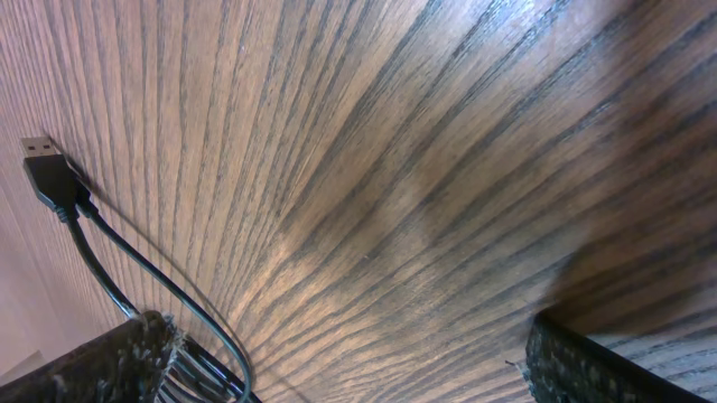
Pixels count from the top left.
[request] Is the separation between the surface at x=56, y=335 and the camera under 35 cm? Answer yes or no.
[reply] No
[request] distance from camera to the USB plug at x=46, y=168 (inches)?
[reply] 7.2 in.
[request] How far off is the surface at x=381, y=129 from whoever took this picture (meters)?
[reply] Its depth is about 0.089 m.
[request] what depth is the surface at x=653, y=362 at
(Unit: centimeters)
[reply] The depth is 8.5 cm.
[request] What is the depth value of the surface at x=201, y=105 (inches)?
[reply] It's 4.6 in away.
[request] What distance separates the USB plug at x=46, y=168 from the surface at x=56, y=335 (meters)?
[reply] ~0.493 m
